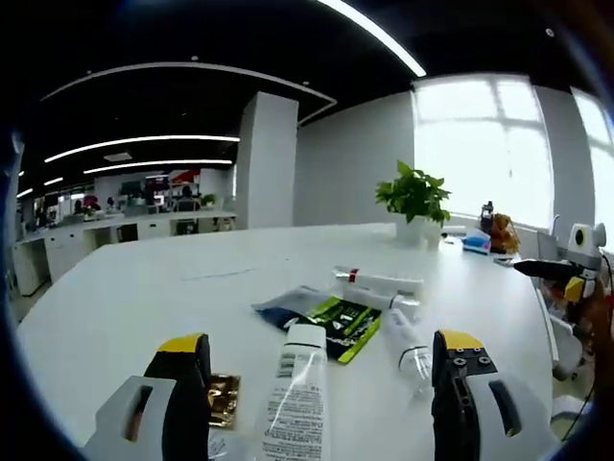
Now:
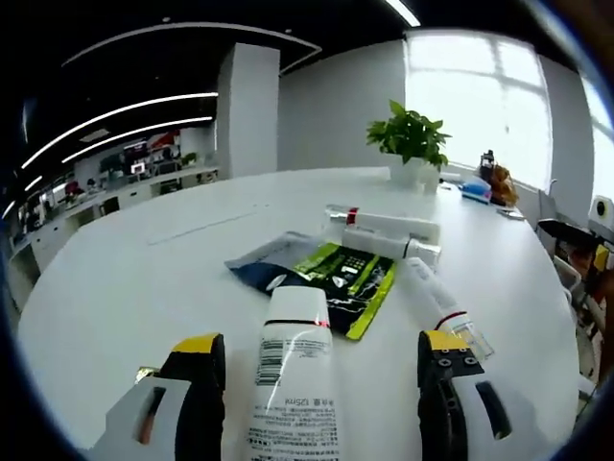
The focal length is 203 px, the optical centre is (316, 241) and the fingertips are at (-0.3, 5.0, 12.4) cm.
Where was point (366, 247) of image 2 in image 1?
[361, 301]
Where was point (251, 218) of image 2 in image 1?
[271, 271]
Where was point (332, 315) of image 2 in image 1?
[329, 345]
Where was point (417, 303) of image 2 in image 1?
[391, 341]
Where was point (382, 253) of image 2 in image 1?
[373, 305]
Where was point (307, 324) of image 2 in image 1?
[311, 346]
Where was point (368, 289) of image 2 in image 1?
[359, 331]
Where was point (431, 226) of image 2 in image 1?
[416, 284]
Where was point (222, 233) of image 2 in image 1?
[246, 281]
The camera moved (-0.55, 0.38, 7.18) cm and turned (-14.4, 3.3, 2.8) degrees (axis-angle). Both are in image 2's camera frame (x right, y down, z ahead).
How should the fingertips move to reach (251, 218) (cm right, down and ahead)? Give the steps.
In image 1: (271, 271)
Lens distortion: small
Without the rotation = (271, 271) rotated by (14.4, -3.3, -2.8) degrees = (259, 222)
Parallax in x = 259 - 251 = 8 px, too small to triangulate
Depth ≈ 34.8 cm
Right of the camera ≈ -11.5 cm
Down from the camera ≈ -4.1 cm
Offset = (right, down, depth) - fingertips = (-11.5, -4.1, 34.8) - (-0.3, 5.0, 12.4) = (-11.2, -9.1, 22.4) cm
Between the fingers? no
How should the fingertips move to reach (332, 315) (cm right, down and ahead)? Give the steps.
In image 1: (329, 345)
Lens distortion: too large to triangulate
Depth ≈ 14.6 cm
Right of the camera ≈ 1.2 cm
Down from the camera ≈ 5.6 cm
Offset = (right, down, depth) - fingertips = (1.2, 5.6, 14.6) - (-0.3, 5.0, 12.4) = (1.5, 0.6, 2.2) cm
Between the fingers? no
